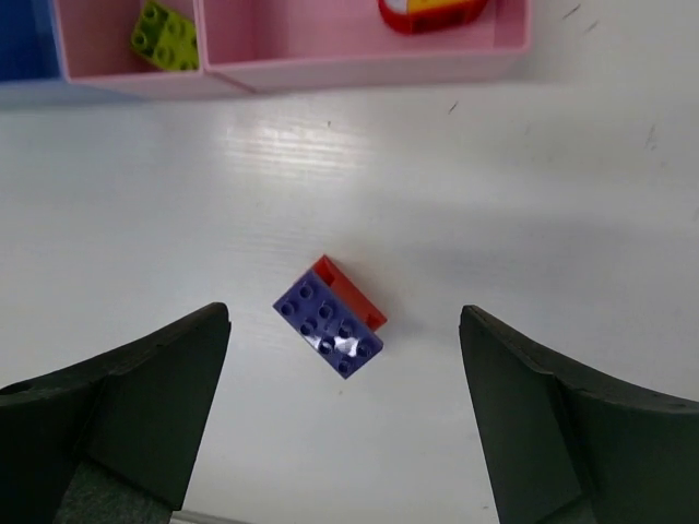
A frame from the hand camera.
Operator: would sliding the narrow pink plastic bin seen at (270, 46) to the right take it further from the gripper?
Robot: nope
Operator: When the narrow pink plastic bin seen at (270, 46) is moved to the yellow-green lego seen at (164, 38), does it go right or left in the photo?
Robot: left
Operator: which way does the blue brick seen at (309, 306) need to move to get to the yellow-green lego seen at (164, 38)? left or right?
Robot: left
